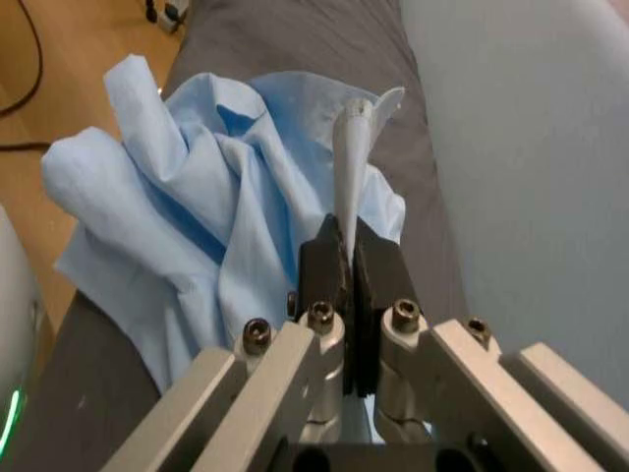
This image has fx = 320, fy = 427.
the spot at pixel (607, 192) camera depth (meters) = 0.521
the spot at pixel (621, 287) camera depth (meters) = 0.474
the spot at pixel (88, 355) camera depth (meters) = 0.262
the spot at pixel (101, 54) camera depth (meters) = 0.930
